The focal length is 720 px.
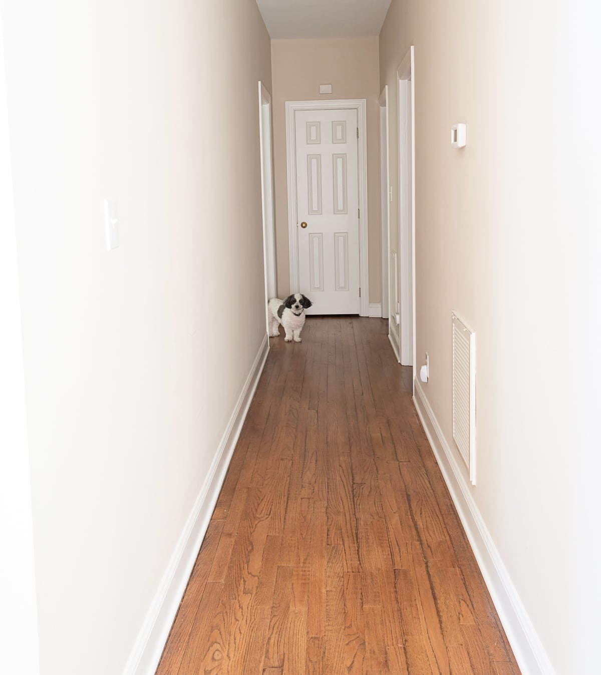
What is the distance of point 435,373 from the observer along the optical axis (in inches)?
146

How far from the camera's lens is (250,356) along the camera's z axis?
4859 mm

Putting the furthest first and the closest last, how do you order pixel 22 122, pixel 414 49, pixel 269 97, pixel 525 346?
1. pixel 269 97
2. pixel 414 49
3. pixel 525 346
4. pixel 22 122

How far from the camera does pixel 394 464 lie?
136 inches

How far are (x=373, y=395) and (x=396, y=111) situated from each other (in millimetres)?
2314

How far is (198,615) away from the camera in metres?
2.26

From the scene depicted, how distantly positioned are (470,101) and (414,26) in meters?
1.84

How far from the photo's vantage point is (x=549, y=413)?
176 centimetres

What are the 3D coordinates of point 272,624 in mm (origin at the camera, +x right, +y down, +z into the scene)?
(-87, 879, 2191)

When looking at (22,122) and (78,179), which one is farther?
(78,179)

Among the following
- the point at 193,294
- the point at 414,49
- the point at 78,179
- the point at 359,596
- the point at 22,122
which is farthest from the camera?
the point at 414,49

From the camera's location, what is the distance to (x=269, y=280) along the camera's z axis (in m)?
6.70

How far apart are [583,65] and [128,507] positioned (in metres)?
1.49

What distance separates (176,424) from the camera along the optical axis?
2.45 m

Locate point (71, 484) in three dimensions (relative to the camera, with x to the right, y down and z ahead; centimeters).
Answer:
(-46, 30, 145)

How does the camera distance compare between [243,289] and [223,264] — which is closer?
[223,264]

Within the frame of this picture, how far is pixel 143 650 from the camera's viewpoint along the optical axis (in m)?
1.91

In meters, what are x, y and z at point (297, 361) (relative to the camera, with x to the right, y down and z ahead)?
(-0.02, 0.19, 5.66)

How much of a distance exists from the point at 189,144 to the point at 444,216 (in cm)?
122

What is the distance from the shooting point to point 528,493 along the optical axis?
1.97 m

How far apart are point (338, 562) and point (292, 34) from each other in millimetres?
5532

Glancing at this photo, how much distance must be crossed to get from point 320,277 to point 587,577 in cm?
604

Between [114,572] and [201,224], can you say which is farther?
[201,224]
